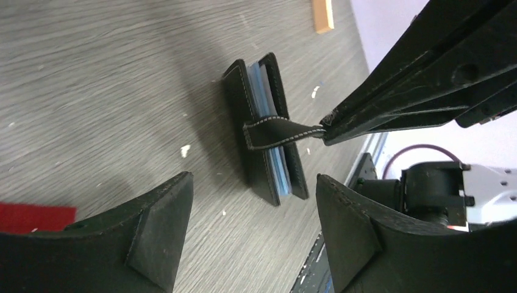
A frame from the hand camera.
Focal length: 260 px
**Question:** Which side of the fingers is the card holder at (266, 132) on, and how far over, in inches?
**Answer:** 0.3 in to the right

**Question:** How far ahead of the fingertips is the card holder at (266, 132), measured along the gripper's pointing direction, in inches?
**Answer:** 1.2 in

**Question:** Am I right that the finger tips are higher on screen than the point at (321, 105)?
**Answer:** no

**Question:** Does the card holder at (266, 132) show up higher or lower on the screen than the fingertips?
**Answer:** higher

